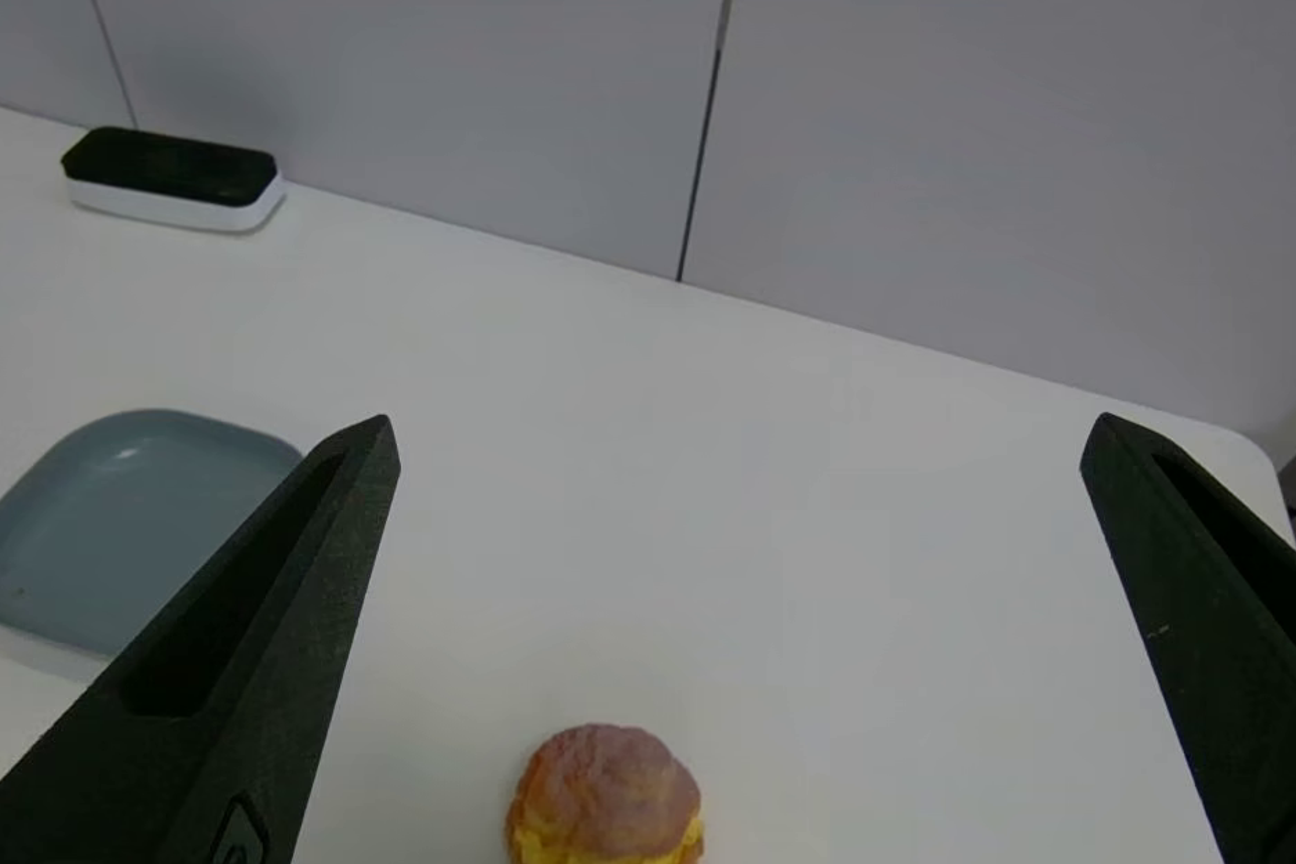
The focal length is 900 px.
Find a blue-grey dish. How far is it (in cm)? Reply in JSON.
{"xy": [139, 492], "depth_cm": 44.2}
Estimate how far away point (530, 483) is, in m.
0.481
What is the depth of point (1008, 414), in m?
0.565
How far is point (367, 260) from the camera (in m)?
0.587
